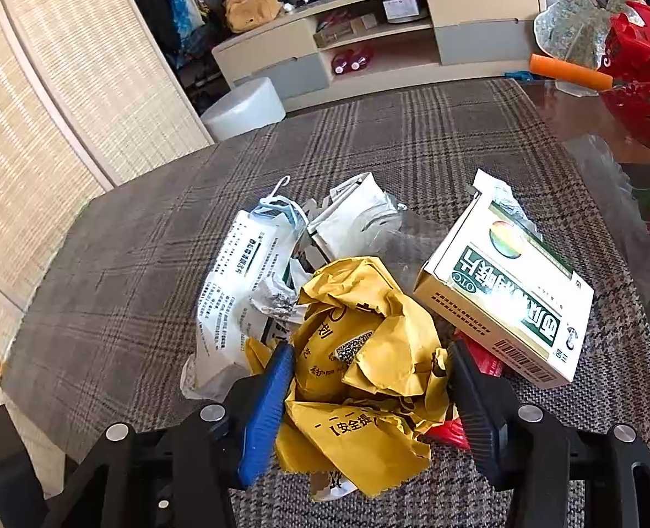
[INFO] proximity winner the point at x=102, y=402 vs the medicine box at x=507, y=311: the medicine box at x=507, y=311
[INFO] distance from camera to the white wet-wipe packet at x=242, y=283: 21.9 cm
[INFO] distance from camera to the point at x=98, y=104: 77.3 cm
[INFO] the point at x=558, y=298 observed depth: 14.5 cm
